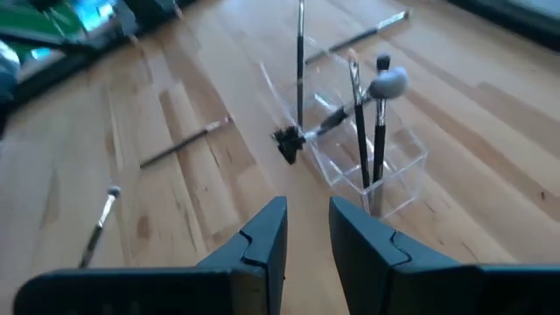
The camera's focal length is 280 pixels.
What's the distance to point (30, 164) from the camera position, in cm? Roughly is fine. Tell me briefly.
The depth is 47 cm.
Seen from the camera, which is farther off, point (17, 73) or point (80, 101)? Tell me briefly.
I think point (17, 73).
how much behind point (526, 178) is point (226, 152)
In cm, please. Roughly is fine. Tell me briefly.
Looks like 12 cm.
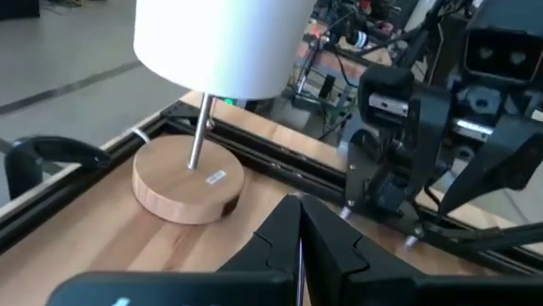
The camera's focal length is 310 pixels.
What's the distance to point (396, 116) from the camera position, in cm? Roughly is fine. Tell me briefly.
The depth is 26 cm.
how much behind point (451, 87) is point (11, 69)
In cm, please. Roughly is fine. Tell me briefly.
Looks like 178 cm.
